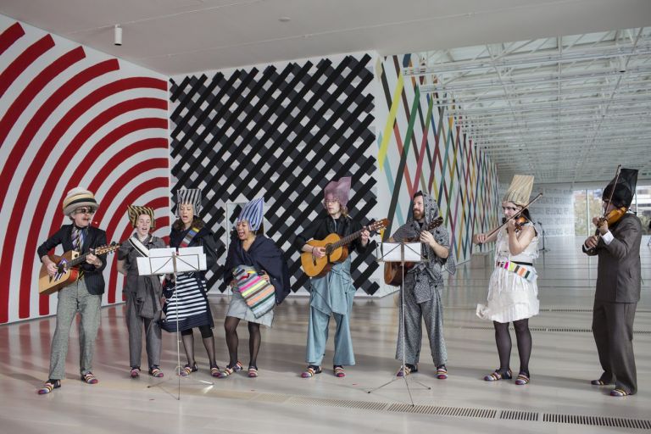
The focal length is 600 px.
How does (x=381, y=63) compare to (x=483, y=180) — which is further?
(x=483, y=180)

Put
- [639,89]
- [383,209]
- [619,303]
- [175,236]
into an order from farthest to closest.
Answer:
[639,89] → [383,209] → [175,236] → [619,303]

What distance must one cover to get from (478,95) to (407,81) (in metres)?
3.80

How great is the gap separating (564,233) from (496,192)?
1368cm

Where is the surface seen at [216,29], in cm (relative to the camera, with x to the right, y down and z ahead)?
(-129, -222, 708)

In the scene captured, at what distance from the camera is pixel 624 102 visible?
42.9 feet

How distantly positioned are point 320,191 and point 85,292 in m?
4.72

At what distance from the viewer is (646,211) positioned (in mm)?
34031

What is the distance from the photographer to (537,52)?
10242 mm

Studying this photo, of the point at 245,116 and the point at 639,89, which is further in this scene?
the point at 639,89

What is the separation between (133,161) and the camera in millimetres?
8477

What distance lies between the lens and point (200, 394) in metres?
3.65

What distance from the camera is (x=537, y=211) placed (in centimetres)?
3591

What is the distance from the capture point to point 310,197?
8.34 metres

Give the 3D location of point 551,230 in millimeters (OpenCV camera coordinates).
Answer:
(13997, 867, 37031)

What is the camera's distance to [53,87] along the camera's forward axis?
7.18 metres

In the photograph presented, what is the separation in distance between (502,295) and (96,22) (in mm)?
5464

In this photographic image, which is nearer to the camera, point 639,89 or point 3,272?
point 3,272

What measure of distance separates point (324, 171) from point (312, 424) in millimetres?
5469

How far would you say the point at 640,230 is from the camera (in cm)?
341

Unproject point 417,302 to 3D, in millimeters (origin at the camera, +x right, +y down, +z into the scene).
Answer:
(608, 563, 3949)

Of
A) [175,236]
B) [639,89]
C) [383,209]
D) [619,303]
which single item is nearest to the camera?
[619,303]

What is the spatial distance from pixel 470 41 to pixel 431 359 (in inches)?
196
